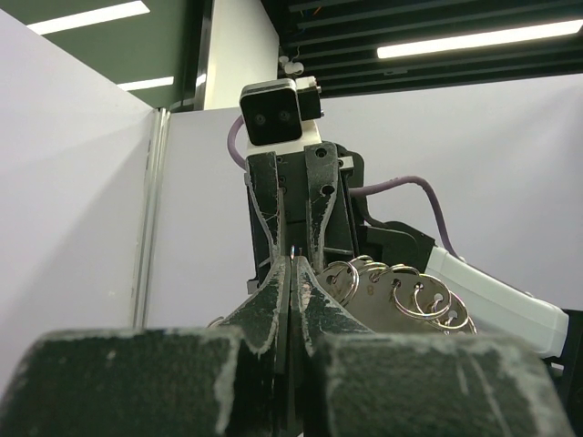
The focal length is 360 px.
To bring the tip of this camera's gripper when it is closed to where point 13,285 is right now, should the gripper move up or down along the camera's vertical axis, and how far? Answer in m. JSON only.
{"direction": "down", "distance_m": 0.101}

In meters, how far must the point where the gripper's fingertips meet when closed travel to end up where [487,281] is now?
0.29

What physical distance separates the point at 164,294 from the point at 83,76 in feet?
1.74

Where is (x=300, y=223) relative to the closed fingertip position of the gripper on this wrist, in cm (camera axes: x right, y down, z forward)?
(0.4, -1.5, 8.7)

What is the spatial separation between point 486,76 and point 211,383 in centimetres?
281.9

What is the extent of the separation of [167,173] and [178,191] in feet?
0.22

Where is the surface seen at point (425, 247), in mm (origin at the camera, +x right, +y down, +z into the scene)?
(119, 27, 328)

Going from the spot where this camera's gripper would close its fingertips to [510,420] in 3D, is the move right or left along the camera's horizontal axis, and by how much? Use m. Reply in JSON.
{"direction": "right", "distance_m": 0.020}

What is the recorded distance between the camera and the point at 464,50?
7.409 ft

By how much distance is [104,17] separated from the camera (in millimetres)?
1041

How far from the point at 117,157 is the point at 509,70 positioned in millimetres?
2455

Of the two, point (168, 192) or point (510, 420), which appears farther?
point (168, 192)

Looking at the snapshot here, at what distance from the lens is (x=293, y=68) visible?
2.29 m

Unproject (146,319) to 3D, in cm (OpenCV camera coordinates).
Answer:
(-38.0, 25.5, 89.0)

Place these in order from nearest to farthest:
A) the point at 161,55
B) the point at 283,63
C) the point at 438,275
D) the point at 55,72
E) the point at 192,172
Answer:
the point at 438,275, the point at 55,72, the point at 192,172, the point at 161,55, the point at 283,63

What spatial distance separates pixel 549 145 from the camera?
2.293 feet

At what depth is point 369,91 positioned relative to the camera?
2578mm

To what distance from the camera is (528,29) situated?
2.00m

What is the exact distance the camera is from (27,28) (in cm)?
64.8

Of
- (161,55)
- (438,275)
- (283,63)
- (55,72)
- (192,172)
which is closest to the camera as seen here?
(438,275)

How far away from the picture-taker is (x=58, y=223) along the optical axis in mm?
709

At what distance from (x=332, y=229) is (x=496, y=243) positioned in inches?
23.70

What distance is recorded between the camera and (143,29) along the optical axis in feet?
3.88

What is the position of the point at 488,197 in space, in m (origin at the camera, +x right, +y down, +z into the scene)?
(0.388, -0.042, 0.715)

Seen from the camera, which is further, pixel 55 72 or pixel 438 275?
pixel 55 72

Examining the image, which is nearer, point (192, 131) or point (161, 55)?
point (192, 131)

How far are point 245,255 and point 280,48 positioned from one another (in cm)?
184.3
